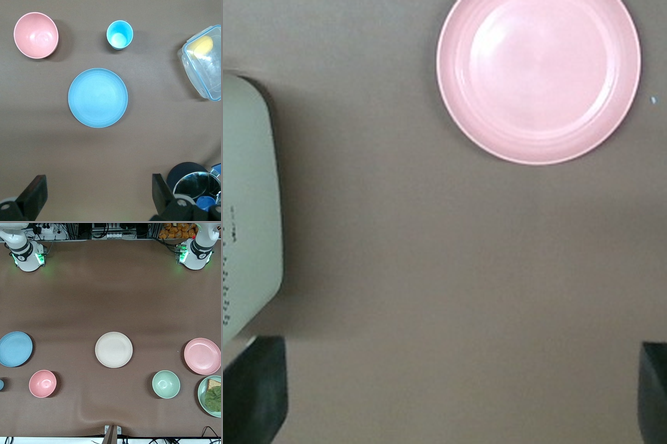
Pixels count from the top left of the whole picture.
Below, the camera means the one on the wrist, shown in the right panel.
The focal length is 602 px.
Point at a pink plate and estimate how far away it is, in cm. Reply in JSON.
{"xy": [536, 62], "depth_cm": 61.0}
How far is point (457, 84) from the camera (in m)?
0.61
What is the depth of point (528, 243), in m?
0.64
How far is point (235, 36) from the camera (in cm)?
61.6
